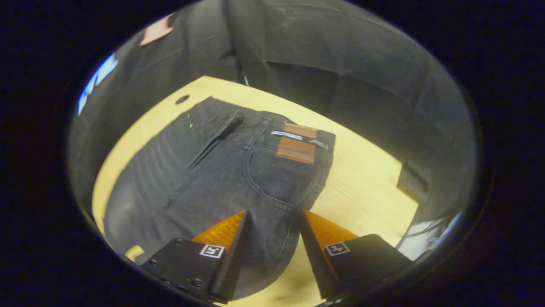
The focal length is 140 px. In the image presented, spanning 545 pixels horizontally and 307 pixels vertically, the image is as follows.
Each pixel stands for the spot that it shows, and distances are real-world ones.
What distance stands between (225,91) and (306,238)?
360 millimetres

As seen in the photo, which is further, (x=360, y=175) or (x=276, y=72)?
(x=276, y=72)

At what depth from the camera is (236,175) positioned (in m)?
0.157

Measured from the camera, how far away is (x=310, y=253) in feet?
0.264

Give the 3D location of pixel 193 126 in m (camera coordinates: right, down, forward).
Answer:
(-0.138, -0.059, 0.205)

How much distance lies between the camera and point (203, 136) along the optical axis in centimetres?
19.0

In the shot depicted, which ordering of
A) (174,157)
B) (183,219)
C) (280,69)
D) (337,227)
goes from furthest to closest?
(280,69) > (174,157) > (183,219) > (337,227)

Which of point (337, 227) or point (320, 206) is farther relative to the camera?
point (320, 206)

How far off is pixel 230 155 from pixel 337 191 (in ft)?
0.474

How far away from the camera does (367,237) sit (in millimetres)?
62

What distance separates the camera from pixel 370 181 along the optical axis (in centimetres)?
15.8

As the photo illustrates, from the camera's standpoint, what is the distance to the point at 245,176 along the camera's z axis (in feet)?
0.509

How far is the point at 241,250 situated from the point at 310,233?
5.8 centimetres

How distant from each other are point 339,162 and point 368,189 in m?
0.062

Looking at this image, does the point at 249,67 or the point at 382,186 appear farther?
the point at 249,67

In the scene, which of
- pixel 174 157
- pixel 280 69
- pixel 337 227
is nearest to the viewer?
pixel 337 227

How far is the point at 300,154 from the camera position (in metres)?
0.168

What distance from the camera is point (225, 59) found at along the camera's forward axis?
51.2 centimetres

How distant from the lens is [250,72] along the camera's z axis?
1.819 ft

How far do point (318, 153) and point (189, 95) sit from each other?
37.7cm

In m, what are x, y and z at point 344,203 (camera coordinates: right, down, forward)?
(0.089, 0.065, 0.145)

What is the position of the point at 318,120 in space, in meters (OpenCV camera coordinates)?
(0.079, -0.071, 0.223)

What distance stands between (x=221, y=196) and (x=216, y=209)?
0.061 ft
